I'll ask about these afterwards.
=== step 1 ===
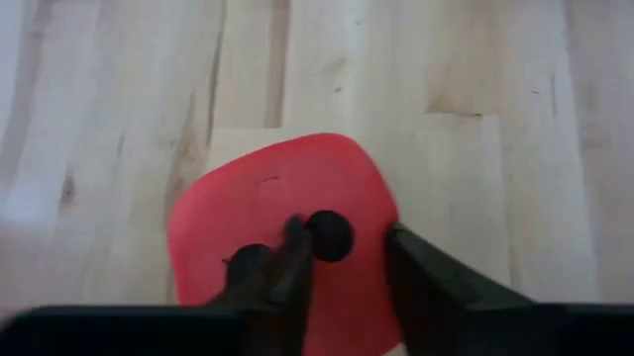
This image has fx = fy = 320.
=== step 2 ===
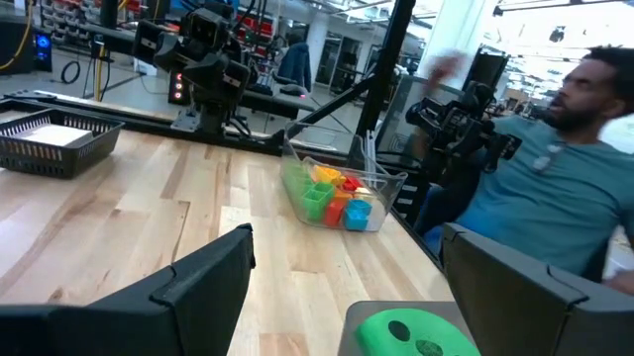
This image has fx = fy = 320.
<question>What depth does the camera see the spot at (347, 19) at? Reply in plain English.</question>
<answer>The depth of the spot at (347, 19) is 3931 millimeters.</answer>
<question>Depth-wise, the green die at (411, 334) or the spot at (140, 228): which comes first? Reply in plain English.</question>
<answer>Between the green die at (411, 334) and the spot at (140, 228), the one that comes first in depth is the green die at (411, 334).</answer>
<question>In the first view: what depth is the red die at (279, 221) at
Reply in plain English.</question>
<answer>The estimated depth of the red die at (279, 221) from the camera is 109 millimeters.</answer>
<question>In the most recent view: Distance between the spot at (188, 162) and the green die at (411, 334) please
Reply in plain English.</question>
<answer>A straight line from the spot at (188, 162) to the green die at (411, 334) would be 518 millimeters long.</answer>
